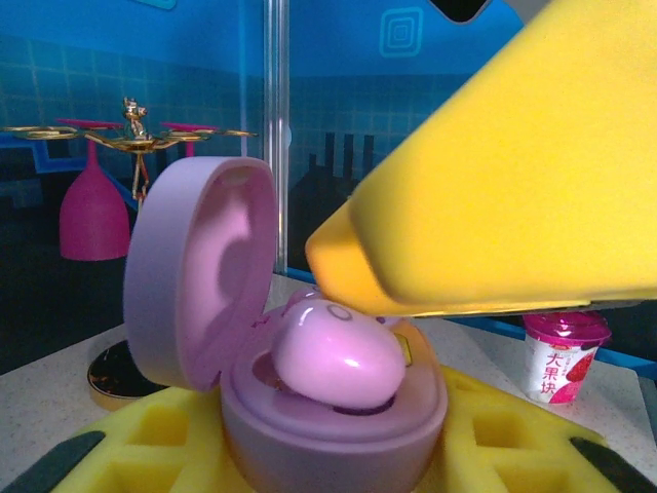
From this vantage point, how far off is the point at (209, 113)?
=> It's 71.6 centimeters away.
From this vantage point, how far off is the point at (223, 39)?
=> It's 70.9 centimeters away.
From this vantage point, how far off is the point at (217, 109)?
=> It's 72.8 centimeters away.
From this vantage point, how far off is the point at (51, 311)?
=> It's 54.2 centimeters away.
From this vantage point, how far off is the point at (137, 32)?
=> It's 57.7 centimeters away.
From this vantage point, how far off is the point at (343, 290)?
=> It's 6.6 centimeters away.
